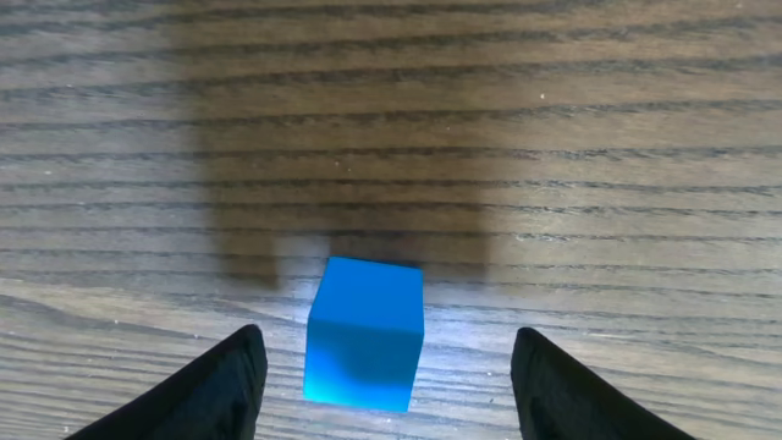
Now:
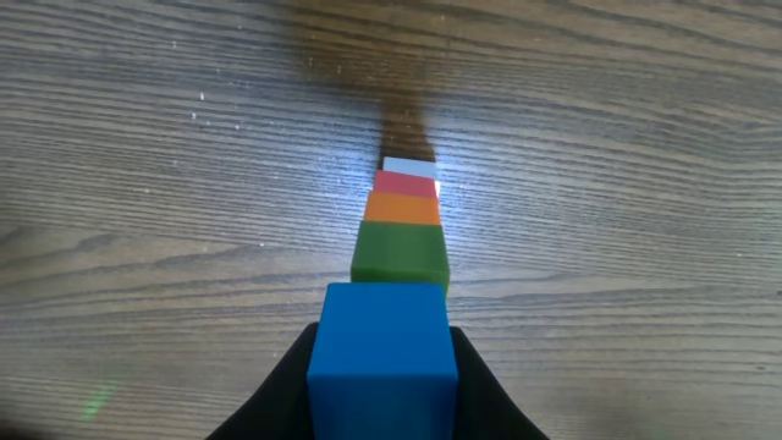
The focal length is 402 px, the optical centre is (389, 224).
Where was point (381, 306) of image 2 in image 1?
moved
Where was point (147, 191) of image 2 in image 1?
out of view
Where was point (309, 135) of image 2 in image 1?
out of view
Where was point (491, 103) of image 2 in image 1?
out of view
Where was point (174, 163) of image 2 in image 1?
out of view
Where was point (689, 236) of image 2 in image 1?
out of view
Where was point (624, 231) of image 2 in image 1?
out of view
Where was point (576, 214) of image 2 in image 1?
out of view
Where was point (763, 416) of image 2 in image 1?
out of view
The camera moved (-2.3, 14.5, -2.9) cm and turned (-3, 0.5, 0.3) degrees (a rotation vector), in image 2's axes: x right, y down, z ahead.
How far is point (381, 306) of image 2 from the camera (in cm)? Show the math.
Same point in image 1: it moved, so can't triangulate
Depth ~ 9.0 cm
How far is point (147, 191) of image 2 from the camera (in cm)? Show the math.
Same point in image 1: out of view, so can't triangulate
Depth ~ 20.6 cm
